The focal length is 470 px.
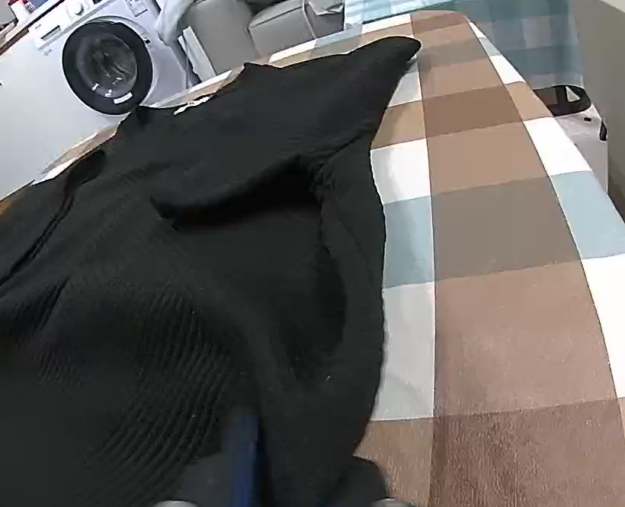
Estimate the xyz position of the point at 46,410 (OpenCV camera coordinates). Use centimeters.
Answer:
(-15.2, 8.7, 22.6)

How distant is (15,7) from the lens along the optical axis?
2.30m

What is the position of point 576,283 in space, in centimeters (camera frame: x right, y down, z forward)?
(11.6, 1.0, 18.2)

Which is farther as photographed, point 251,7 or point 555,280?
point 251,7

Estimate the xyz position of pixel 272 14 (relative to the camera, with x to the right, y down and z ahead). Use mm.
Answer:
(-162, -1111, 1961)

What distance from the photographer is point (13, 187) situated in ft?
10.15

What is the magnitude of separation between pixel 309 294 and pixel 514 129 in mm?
187

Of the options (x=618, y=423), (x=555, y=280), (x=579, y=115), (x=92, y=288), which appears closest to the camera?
(x=618, y=423)

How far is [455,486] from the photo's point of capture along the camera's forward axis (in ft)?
0.45

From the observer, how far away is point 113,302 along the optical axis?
252mm

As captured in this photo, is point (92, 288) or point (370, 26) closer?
point (92, 288)

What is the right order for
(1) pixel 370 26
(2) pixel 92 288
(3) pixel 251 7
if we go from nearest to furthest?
(2) pixel 92 288, (1) pixel 370 26, (3) pixel 251 7

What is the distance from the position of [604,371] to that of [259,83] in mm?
465

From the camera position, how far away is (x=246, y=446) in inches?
4.13

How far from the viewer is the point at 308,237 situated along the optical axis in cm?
26.6

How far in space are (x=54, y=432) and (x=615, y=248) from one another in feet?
0.98

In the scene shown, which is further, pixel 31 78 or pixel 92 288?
pixel 31 78

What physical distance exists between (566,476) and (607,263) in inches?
4.04

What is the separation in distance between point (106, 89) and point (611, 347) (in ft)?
9.07

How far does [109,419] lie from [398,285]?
15.5cm

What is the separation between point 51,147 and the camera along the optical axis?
2.79 m

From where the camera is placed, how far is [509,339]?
17.5 cm

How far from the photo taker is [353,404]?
6.16 inches
